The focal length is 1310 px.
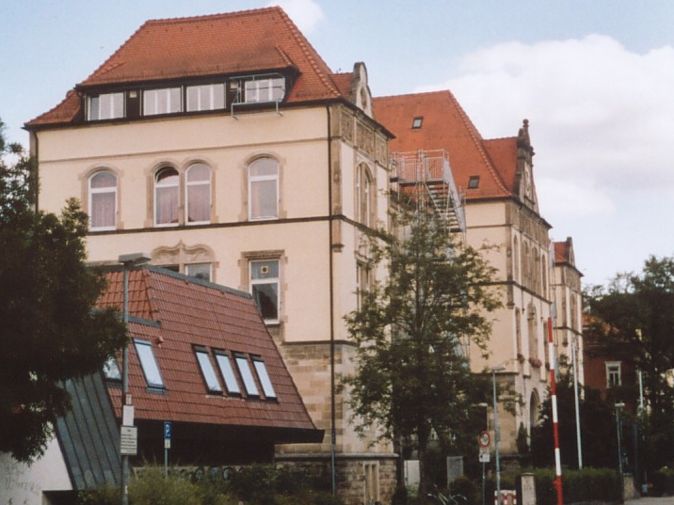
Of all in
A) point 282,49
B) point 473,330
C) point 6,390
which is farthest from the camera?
point 282,49

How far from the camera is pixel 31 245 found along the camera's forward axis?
20020 mm

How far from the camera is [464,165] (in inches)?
2888

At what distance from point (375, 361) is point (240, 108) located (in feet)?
39.3

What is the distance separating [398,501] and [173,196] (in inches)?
562

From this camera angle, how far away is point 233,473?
33.6 m

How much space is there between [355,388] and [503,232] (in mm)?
30369

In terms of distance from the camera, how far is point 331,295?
4665 cm

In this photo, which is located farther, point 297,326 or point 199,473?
point 297,326

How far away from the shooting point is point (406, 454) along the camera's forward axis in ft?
197

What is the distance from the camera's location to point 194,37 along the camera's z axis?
2046 inches

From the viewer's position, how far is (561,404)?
222ft

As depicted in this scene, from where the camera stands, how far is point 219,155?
4898 cm

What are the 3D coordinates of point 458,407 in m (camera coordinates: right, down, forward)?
(3.88, 4.94, 41.61)

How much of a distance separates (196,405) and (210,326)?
13.7ft

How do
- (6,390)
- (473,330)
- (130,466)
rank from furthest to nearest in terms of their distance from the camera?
1. (473,330)
2. (130,466)
3. (6,390)

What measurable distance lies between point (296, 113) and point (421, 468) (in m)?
14.0

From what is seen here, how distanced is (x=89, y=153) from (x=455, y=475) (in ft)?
61.8

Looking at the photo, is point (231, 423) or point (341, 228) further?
point (341, 228)

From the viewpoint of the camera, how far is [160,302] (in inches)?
1321

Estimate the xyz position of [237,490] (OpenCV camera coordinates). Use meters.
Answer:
(-2.53, 6.07, 33.31)

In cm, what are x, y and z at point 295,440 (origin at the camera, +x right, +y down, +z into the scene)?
(-122, 547, 3800)

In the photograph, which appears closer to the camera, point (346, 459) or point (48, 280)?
point (48, 280)
